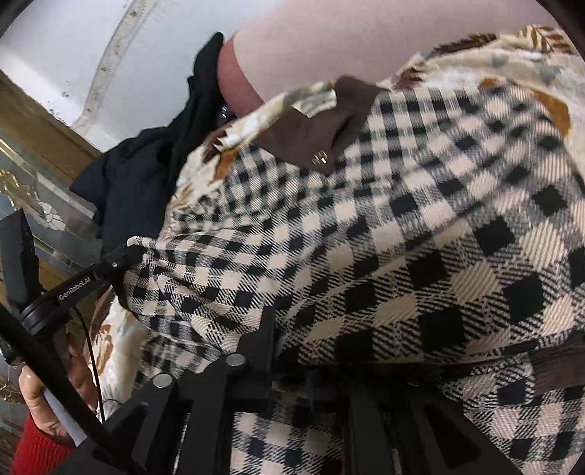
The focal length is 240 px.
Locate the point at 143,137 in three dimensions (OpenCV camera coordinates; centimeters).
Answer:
(-34.6, -24.2, 44.8)

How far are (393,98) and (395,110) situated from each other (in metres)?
0.01

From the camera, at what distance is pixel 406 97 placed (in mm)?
173

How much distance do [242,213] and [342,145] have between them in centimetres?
12.6

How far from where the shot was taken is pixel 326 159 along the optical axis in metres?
0.21

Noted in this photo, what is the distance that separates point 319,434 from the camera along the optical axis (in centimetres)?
9.4

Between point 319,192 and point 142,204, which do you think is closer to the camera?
point 319,192

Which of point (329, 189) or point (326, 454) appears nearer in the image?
point (326, 454)

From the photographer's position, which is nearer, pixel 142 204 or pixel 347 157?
pixel 347 157

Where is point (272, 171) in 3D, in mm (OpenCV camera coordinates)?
(-20, -69, 242)

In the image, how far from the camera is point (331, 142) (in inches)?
8.36

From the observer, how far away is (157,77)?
609 millimetres

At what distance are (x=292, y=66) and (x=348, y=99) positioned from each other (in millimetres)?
171

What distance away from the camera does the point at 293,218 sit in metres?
0.19

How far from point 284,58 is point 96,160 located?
0.52 m

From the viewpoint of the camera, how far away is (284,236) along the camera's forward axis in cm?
18.7

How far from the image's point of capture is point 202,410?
52mm
